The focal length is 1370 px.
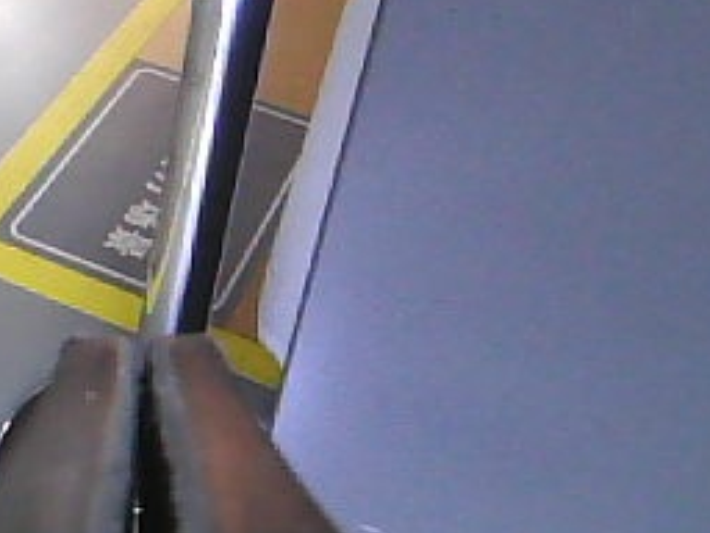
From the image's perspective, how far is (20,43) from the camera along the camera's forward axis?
1.932 m

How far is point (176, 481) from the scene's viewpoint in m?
0.094

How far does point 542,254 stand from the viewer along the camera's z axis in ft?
1.947

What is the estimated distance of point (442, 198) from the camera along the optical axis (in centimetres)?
59.0

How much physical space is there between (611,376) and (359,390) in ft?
0.391

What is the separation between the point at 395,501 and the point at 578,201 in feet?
0.712

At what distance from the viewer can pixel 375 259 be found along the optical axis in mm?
622

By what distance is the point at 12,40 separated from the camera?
193.5 cm

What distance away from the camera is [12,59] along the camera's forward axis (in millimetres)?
1899

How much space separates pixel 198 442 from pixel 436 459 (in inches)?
23.65

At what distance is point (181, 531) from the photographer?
0.090 meters

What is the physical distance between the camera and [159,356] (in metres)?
0.120

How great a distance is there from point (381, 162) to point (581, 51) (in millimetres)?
101

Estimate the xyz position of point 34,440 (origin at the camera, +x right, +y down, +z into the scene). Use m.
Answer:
(-0.023, 0.012, 0.097)

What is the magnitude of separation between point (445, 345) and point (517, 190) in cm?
9.7

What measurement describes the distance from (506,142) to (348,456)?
0.214 m

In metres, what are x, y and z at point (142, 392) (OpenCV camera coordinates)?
(-0.016, 0.010, 0.107)

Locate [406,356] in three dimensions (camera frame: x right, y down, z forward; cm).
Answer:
(2.2, 4.1, 65.4)
